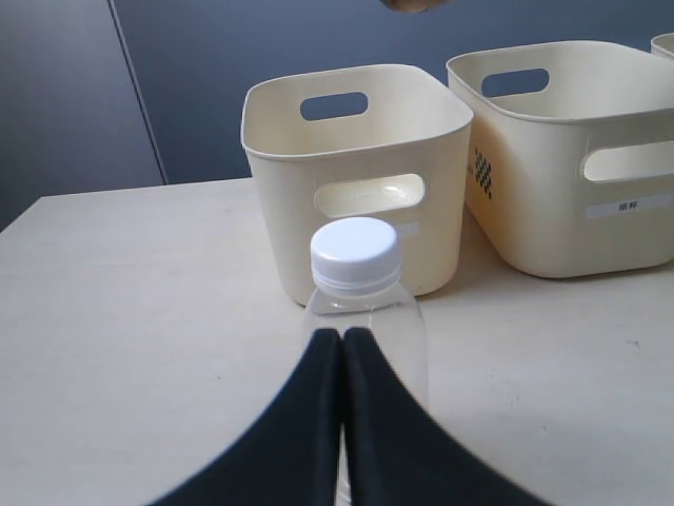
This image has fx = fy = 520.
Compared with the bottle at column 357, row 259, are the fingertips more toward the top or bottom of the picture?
Bottom
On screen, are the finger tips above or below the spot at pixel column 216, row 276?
Below
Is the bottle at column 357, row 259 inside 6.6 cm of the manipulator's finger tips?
No
